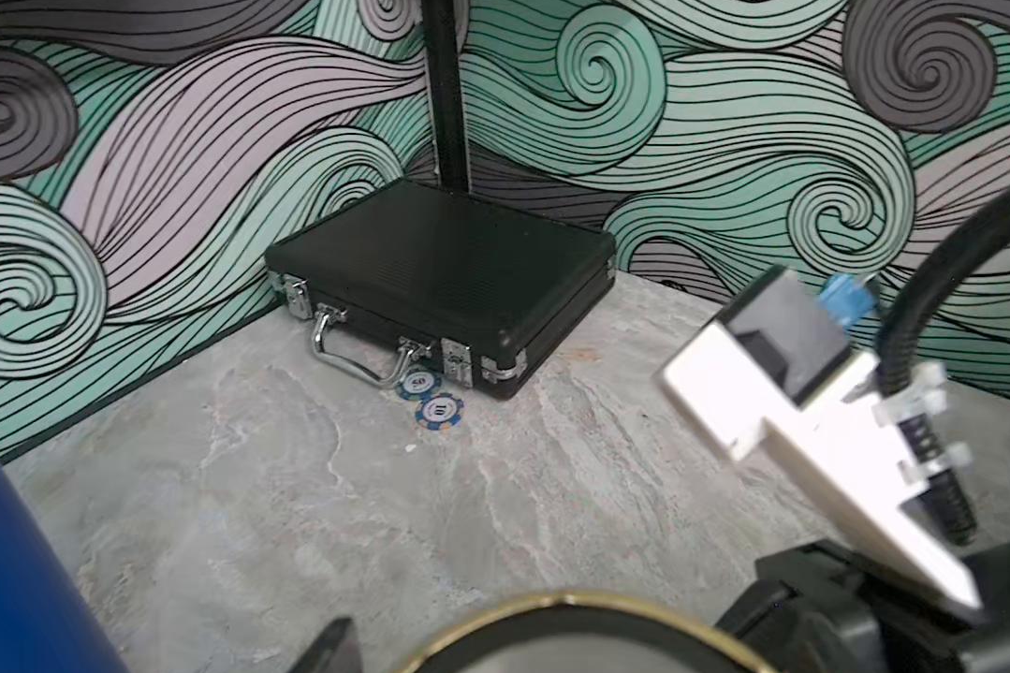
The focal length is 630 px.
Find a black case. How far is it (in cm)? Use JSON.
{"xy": [460, 274], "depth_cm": 58.8}
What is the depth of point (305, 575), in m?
0.412
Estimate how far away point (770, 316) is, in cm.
17.2
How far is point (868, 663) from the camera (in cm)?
14.8
